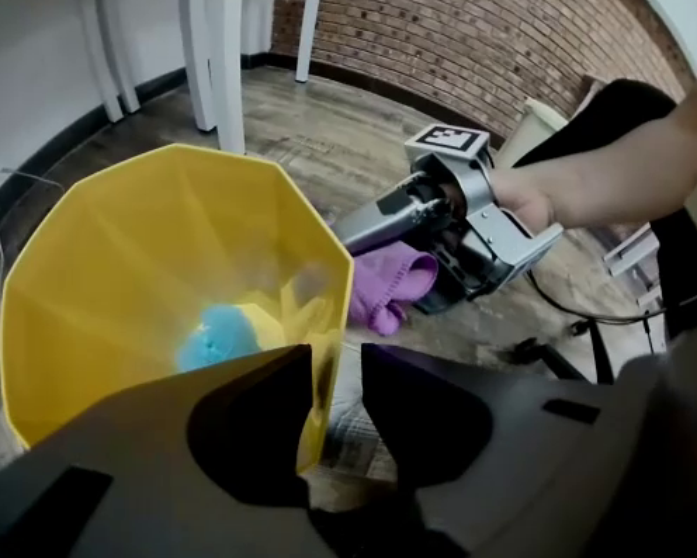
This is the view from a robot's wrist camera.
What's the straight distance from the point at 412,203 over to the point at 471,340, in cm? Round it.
About 43cm
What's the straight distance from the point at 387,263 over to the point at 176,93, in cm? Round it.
About 129cm
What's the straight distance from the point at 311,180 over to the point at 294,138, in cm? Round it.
About 23cm
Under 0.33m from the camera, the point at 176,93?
No
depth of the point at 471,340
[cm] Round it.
About 45cm
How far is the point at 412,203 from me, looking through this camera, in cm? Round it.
About 15cm
